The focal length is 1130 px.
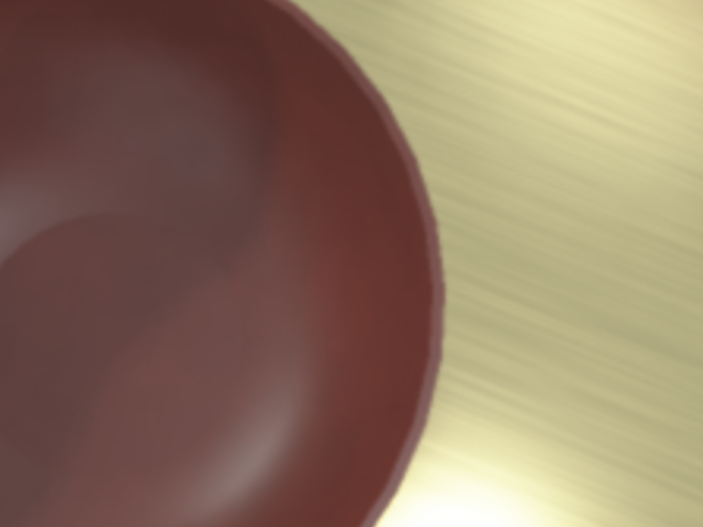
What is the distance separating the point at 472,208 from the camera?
344 millimetres

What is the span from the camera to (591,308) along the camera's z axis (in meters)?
0.34

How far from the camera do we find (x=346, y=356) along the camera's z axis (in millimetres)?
316

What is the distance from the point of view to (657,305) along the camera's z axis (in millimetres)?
335

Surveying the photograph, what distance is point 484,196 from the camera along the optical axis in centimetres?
34.5

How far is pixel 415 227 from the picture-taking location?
285mm
